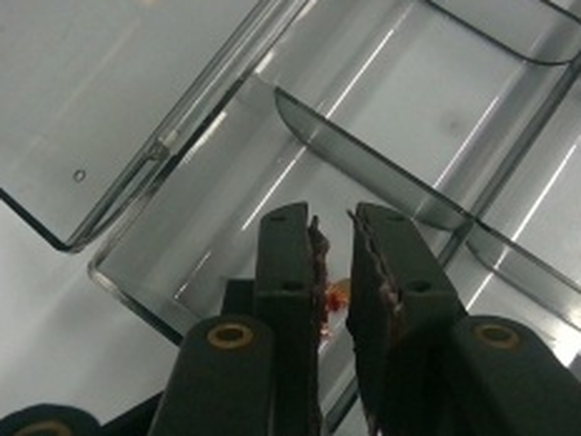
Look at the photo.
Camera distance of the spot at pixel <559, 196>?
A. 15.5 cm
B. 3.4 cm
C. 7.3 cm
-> A.
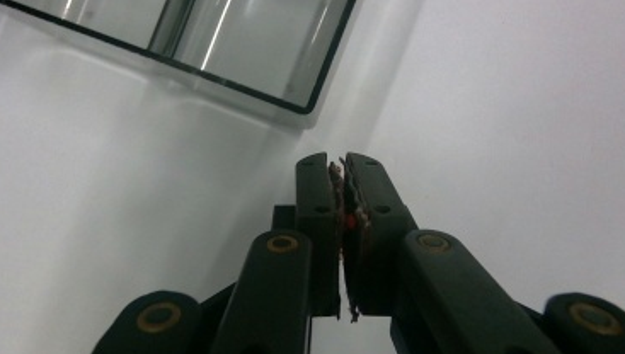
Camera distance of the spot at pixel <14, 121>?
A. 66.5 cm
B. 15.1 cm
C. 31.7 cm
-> B.
